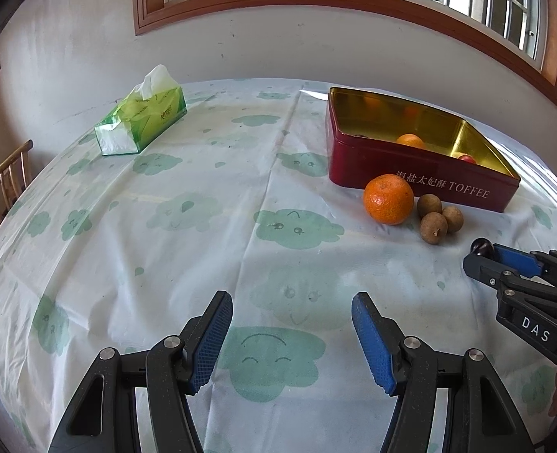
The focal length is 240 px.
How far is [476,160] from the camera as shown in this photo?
25.2cm

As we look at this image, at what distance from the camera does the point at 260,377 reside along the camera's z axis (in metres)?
0.106

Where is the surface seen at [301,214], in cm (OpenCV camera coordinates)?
(1.8, -0.9, 18.6)

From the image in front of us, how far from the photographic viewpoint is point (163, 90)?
0.290 meters

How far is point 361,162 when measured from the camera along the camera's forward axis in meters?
0.189

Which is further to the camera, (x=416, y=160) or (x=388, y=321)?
(x=416, y=160)

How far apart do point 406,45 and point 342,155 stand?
58.0 centimetres

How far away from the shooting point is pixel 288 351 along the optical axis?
0.382 feet

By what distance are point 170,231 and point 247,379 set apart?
0.126 meters

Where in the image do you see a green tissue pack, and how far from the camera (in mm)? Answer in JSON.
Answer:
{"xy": [142, 118], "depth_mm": 257}

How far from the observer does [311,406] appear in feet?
0.310

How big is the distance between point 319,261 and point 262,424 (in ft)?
0.355

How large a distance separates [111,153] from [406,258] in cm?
39.1

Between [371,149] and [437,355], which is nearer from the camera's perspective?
[437,355]

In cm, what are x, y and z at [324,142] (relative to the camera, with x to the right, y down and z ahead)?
(5.4, -10.3, 26.9)

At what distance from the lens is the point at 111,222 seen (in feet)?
0.606

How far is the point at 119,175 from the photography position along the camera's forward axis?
238 millimetres

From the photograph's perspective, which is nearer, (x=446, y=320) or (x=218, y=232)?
(x=446, y=320)

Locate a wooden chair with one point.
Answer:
(6,177)
